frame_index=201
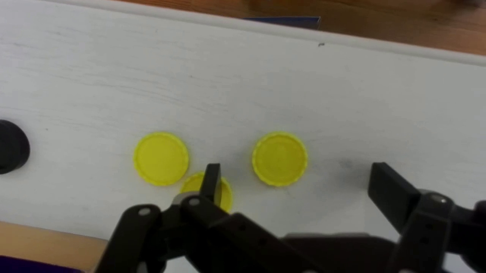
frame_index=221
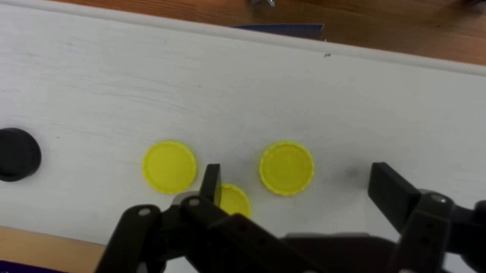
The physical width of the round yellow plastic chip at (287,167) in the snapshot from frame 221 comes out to 0.032 metres.
